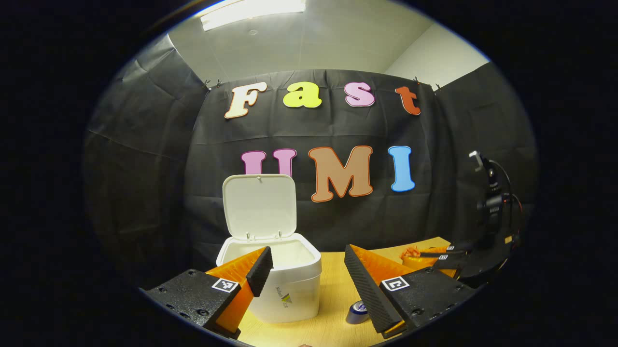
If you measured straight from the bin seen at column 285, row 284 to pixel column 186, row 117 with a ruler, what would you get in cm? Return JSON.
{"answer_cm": 106.1}
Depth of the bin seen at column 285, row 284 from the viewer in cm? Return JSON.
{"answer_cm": 22.6}
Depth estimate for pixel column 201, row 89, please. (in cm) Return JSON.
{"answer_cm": 71.6}
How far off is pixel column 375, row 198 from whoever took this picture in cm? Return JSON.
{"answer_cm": 72.0}
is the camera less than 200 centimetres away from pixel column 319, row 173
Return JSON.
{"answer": true}
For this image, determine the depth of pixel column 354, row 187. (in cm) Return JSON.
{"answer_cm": 73.6}
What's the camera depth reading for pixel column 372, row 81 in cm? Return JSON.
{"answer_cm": 74.3}
